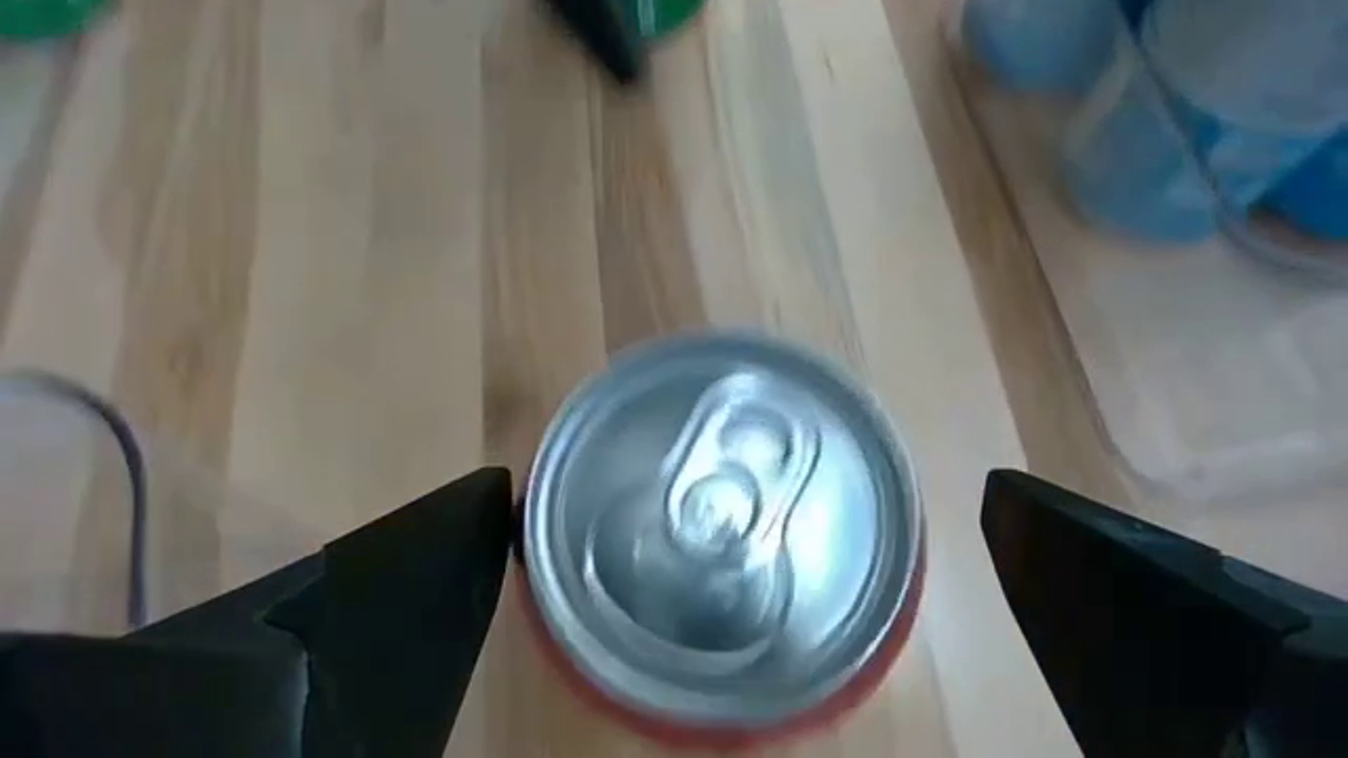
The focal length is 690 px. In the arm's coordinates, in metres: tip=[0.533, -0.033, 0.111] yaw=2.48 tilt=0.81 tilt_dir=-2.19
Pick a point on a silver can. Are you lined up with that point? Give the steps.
Silver can: pixel (723, 512)
Where the gripper would land if lowered vertically: (746, 498)
Offset right in the picture ≈ -0.004 m
Offset up in the picture ≈ -0.007 m
Picture right, in the arm's axes = (cos(yaw), sin(yaw)) = (cos(2.48), sin(2.48)) = (-0.789, 0.614)
Picture up, in the arm's axes = (-sin(yaw), cos(yaw)) = (-0.614, -0.789)
Move = offset right × picture right + offset up × picture up = -0.004 × (-0.789, 0.614) + (-0.007) × (-0.614, -0.789) = (0.007, 0.003) m
New position = tip + move = (0.533, -0.033) + (0.007, 0.003) = (0.540, -0.030) m
Length of the move = √(0.007² + 0.003²) = 0.008 m
Lined up (within 0.02 m)? 0.008 < 0.02, so yes
